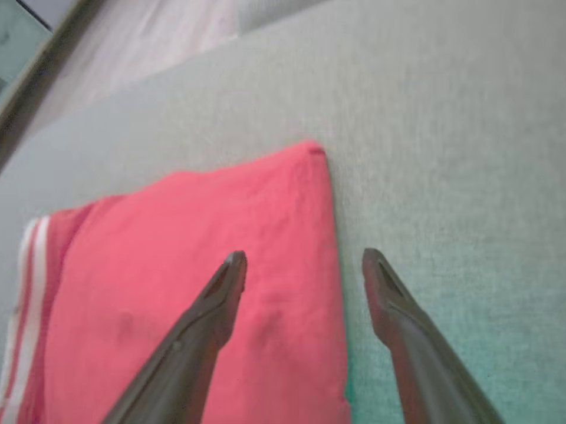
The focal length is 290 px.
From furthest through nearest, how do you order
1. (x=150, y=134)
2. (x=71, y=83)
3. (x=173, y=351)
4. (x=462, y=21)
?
(x=71, y=83)
(x=150, y=134)
(x=462, y=21)
(x=173, y=351)

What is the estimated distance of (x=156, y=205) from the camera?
17.8 centimetres

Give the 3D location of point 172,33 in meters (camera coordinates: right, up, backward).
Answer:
(-0.502, 0.814, -1.402)

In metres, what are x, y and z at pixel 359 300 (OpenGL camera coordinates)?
(0.037, -0.043, -0.136)

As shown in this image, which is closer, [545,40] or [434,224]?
[434,224]

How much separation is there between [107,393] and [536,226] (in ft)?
0.738

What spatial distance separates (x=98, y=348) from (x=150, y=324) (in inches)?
1.80

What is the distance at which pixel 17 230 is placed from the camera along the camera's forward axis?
0.341m

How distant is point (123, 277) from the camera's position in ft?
0.528

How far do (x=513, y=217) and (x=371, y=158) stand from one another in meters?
0.076

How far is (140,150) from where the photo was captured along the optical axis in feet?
0.943

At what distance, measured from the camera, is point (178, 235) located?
156 millimetres

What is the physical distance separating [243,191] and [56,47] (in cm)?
274.6

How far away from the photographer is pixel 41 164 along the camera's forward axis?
40.0cm

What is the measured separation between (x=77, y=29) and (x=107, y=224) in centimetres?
281.4

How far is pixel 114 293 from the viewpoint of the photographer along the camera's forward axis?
0.528 ft

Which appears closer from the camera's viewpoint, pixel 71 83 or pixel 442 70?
pixel 442 70

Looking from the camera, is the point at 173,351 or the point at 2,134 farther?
the point at 2,134

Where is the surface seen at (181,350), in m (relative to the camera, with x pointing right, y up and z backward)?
(-0.023, -0.032, -0.065)

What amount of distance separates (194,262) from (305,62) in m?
0.183

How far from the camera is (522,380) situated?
0.100 metres

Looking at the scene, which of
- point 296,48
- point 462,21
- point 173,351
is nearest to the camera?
point 173,351

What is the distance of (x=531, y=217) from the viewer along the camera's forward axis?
0.121 m
